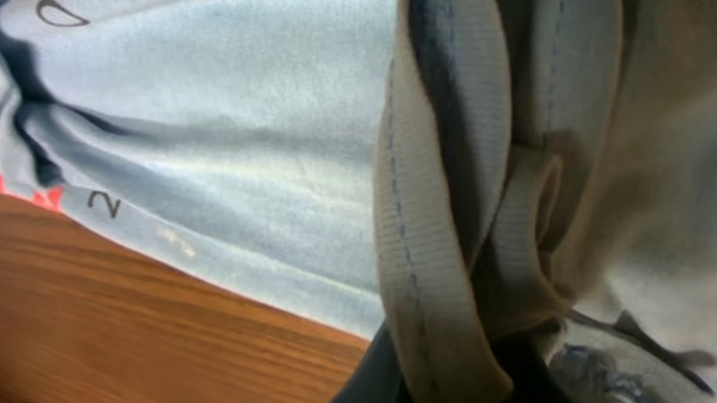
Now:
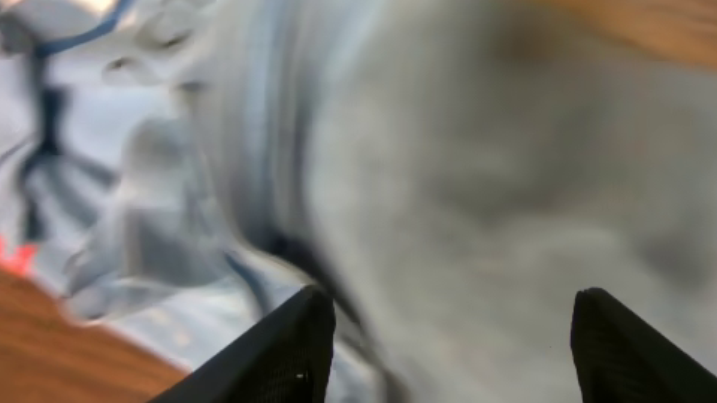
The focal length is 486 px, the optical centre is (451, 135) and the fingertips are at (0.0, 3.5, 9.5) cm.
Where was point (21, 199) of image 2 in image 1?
[26, 146]
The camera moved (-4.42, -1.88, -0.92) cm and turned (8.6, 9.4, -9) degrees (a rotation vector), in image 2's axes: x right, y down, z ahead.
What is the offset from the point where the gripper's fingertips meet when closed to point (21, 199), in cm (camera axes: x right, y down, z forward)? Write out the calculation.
Match in image 1: (26, 146)
Lens distortion: small
Without the rotation = (26, 146) rotated by (-8.6, -9.4, 9) degrees = (-144, 141)
Parallax in x = -144 - 21 = -165 px
Pixels from centre = -144 - 451 = -595 px
Depth = (focal length * move right - pixels from centre * move ahead) / parallax = (486 * (-4.42) - (-595) * (-0.92)) / (-165) = (-2148.12 - 547.4) / (-165) = -2695.52 / (-165) = 16.3 cm
Right of the camera ~ -14.6 cm
Down from the camera ~ 2.2 cm
Offset = (right, down, depth) - fingertips = (-14.6, 2.2, 16.3) - (0.0, 3.5, 9.5) = (-14.6, -1.3, 6.8) cm
Between the fingers? no
